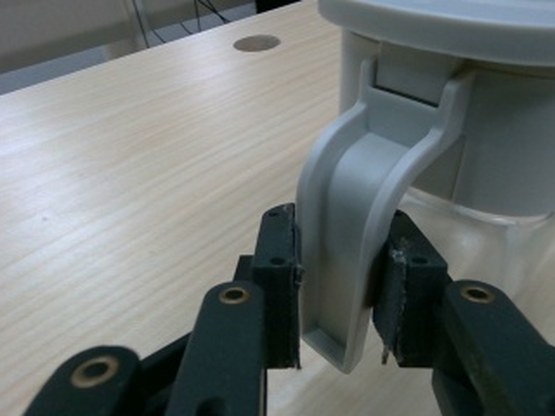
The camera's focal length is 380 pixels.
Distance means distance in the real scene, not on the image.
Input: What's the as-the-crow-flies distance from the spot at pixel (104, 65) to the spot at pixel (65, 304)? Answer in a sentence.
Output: The segment joining the spot at pixel (104, 65) and the spot at pixel (65, 304) has a length of 11.5 inches.
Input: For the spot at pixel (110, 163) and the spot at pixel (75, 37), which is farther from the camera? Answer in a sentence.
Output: Between the spot at pixel (110, 163) and the spot at pixel (75, 37), the greater distance from the camera belongs to the spot at pixel (75, 37).
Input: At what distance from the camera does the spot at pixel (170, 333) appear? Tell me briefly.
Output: The depth of the spot at pixel (170, 333) is 6.1 inches.
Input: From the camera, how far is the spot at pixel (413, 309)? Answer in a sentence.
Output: The estimated depth of the spot at pixel (413, 309) from the camera is 2.9 inches.
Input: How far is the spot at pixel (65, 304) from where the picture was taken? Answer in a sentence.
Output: The spot at pixel (65, 304) is at a depth of 6.7 inches.
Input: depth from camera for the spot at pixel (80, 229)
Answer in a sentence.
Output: In this image, the depth of the spot at pixel (80, 229) is roughly 8.1 inches.
